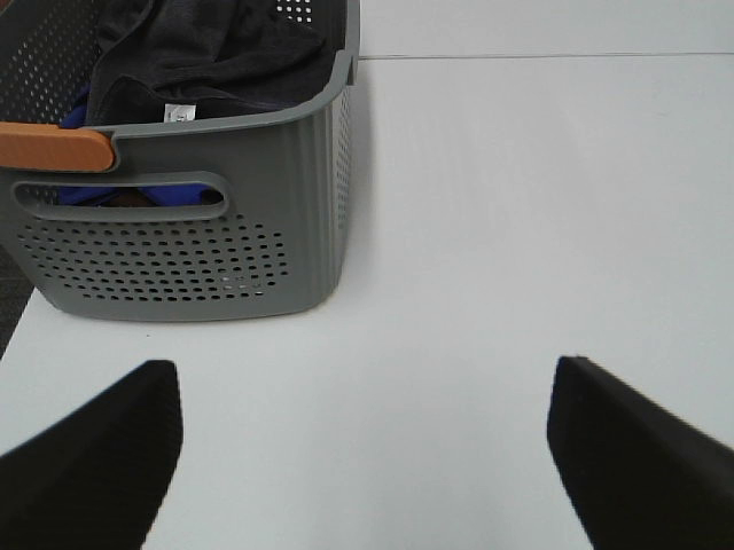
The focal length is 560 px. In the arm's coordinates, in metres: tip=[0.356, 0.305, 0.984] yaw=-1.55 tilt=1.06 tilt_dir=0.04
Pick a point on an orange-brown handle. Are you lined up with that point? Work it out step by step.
Orange-brown handle: at (29, 146)
Spot straight below the gripper: below the picture
Offset right in the picture ≈ -0.169 m
Offset up in the picture ≈ 0.172 m
Picture right, in the arm's axes = (cos(yaw), sin(yaw)) = (cos(-1.55), sin(-1.55)) = (0.021, -1.000)
Picture up, in the arm's axes = (-sin(yaw), cos(yaw)) = (1.000, 0.021)
Move = offset right · picture right + offset up · picture up = -0.169 · (0.021, -1.000) + 0.172 · (1.000, 0.021) = (0.168, 0.173) m
New position = tip + move = (0.356, 0.305) + (0.168, 0.173) = (0.524, 0.478) m
Length of the move = √(0.168² + 0.173²) = 0.241 m
Lined up (within 0.02 m)? 0.241 ≥ 0.02, so no
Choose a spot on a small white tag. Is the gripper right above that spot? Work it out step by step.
Small white tag: at (187, 111)
Spot straight below the gripper: below the picture
Offset right in the picture ≈ -0.142 m
Offset up in the picture ≈ 0.324 m
Picture right, in the arm's axes = (cos(yaw), sin(yaw)) = (cos(-1.55), sin(-1.55)) = (0.021, -1.000)
Picture up, in the arm's axes = (-sin(yaw), cos(yaw)) = (1.000, 0.021)
Move = offset right · picture right + offset up · picture up = -0.142 · (0.021, -1.000) + 0.324 · (1.000, 0.021) = (0.321, 0.149) m
New position = tip + move = (0.356, 0.305) + (0.321, 0.149) = (0.677, 0.454) m
Length of the move = √(0.321² + 0.149²) = 0.354 m
Lined up (within 0.02 m)? 0.354 ≥ 0.02, so no
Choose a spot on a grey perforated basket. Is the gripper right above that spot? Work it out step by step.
Grey perforated basket: at (260, 252)
Spot straight below the gripper: below the picture
Offset right in the picture ≈ -0.069 m
Offset up in the picture ≈ 0.185 m
Picture right, in the arm's axes = (cos(yaw), sin(yaw)) = (cos(-1.55), sin(-1.55)) = (0.021, -1.000)
Picture up, in the arm's axes = (-sin(yaw), cos(yaw)) = (1.000, 0.021)
Move = offset right · picture right + offset up · picture up = -0.069 · (0.021, -1.000) + 0.185 · (1.000, 0.021) = (0.184, 0.073) m
New position = tip + move = (0.356, 0.305) + (0.184, 0.073) = (0.540, 0.378) m
Length of the move = √(0.184² + 0.073²) = 0.198 m
Lined up (within 0.02 m)? 0.198 ≥ 0.02, so no
